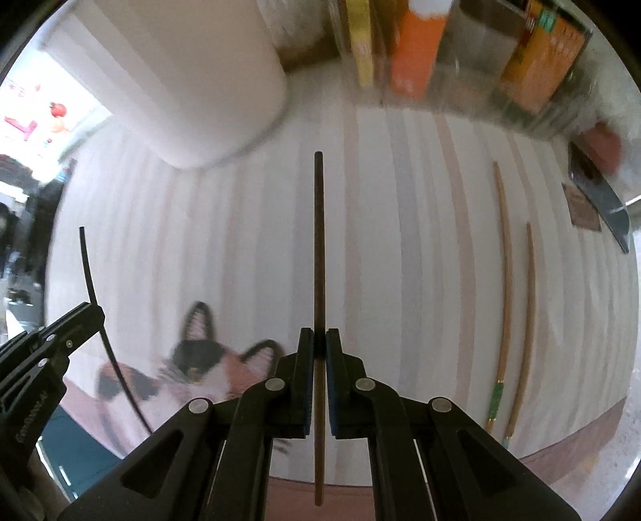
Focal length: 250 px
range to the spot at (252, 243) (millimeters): 204
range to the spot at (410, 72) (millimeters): 164
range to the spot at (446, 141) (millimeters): 179
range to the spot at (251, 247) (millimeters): 204
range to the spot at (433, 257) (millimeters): 175
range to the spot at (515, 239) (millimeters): 160
